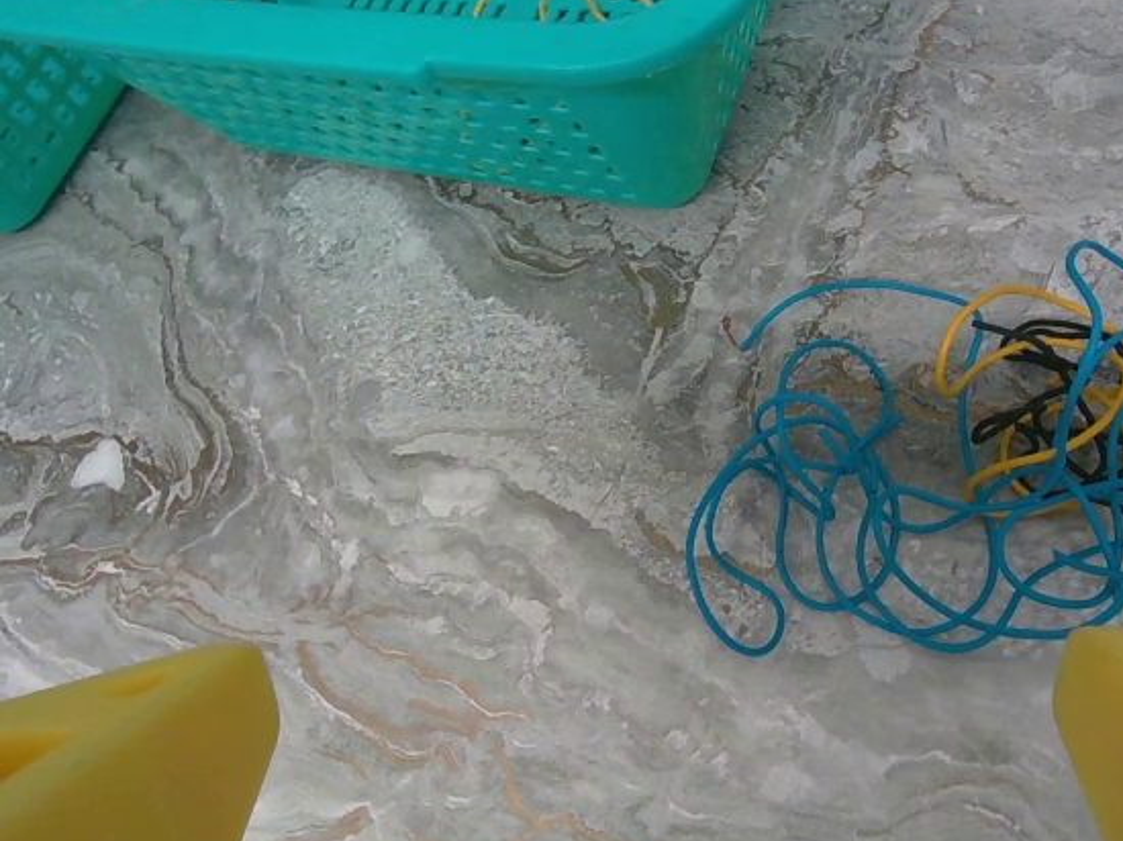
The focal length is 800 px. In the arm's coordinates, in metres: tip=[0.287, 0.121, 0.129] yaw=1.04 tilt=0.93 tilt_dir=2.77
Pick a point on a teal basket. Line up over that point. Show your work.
Teal basket: at (297, 13)
Where the gripper would land: (768, 724)
Offset right in the image ≈ -0.080 m
Offset up in the image ≈ 0.140 m
Image right, in the arm's axes = (cos(yaw), sin(yaw)) = (cos(1.04), sin(1.04)) = (0.506, 0.862)
Image up, in the arm's axes = (-sin(yaw), cos(yaw)) = (-0.862, 0.506)
Move = offset right × image right + offset up × image up = -0.080 × (0.506, 0.862) + 0.140 × (-0.862, 0.506) = (-0.161, 0.002) m
New position = tip + move = (0.287, 0.121) + (-0.161, 0.002) = (0.126, 0.123) m
Length of the move = √((-0.161)² + 0.002²) = 0.161 m
Already lined up (within 0.02 m)? 0.161 ≥ 0.02, so no
